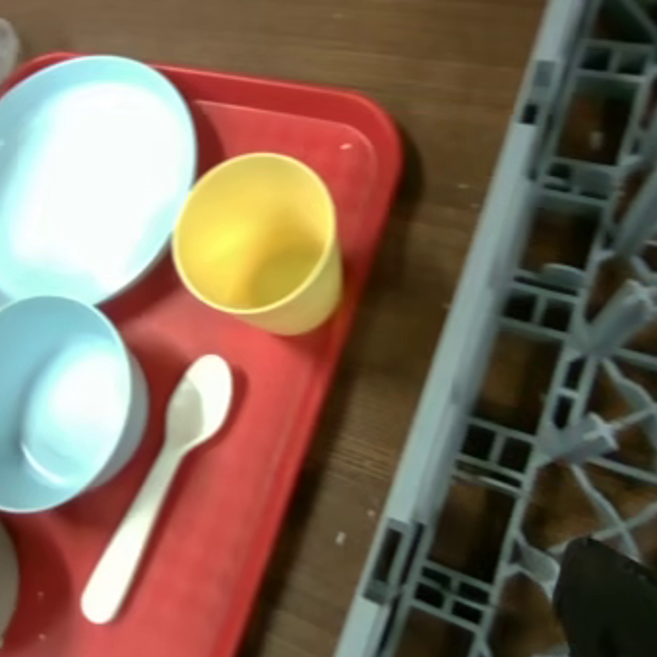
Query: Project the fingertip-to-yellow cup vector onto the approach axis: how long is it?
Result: 0.257 metres.
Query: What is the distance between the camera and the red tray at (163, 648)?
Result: 0.326 metres.
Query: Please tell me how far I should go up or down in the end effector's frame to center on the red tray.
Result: Down by 0.212 metres.
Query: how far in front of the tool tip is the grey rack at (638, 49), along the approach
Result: 0.282 metres.
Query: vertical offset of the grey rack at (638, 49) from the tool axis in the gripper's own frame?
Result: Up by 0.073 metres.
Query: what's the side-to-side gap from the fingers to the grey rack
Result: Right by 0.193 metres.
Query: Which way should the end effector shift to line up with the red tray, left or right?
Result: Left.
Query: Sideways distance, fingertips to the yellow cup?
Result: Left by 0.004 metres.
